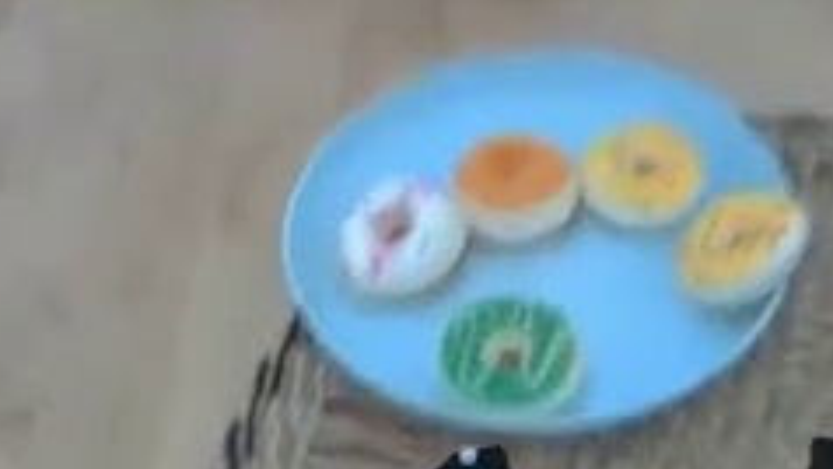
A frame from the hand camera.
1. What's the light blue plate's width in meters?
Approximately 0.185 m
2. From where this photo was taken, how far away is the light blue plate in meters?
Approximately 0.399 m
